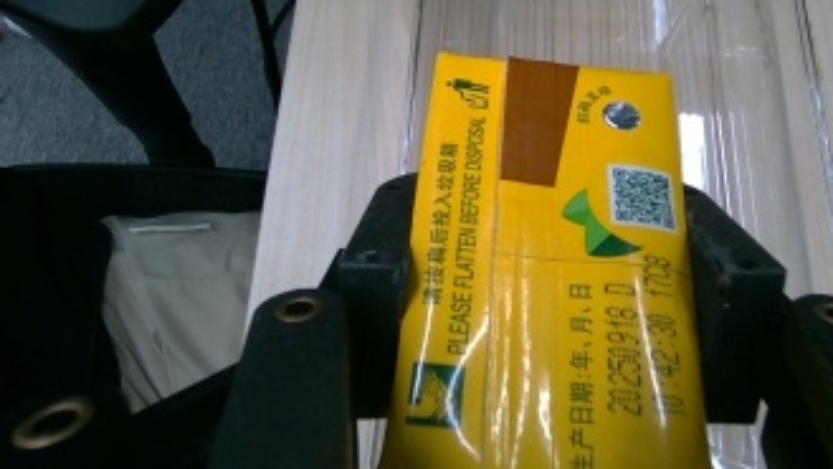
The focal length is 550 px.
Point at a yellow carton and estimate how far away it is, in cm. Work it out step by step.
Pixel: (550, 381)
Edge pixels: (413, 266), (687, 266)
Apparent size = 687 - 413 = 274 px
Real size ~ 3.9 cm
Distance from the camera = focal length * real size / apparent size = 550 * 3.9 / 274 = 7.8 cm
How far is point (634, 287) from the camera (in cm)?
7.7
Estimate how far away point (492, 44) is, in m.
0.30
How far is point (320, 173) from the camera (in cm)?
27.5
